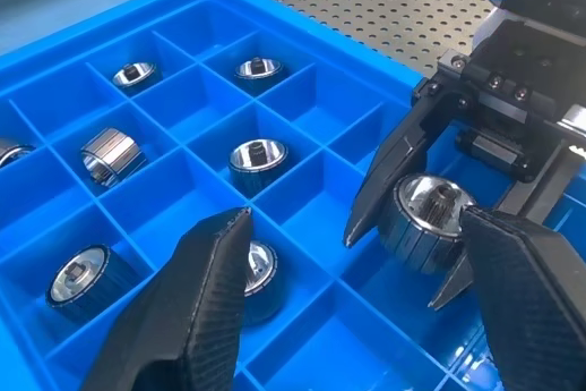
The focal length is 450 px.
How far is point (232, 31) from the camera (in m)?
0.331
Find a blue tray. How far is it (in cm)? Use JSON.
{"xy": [356, 364], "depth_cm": 18.9}
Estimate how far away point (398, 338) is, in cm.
17.4
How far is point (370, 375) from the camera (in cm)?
18.6
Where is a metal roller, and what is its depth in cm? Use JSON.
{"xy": [419, 228], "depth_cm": 16.0}
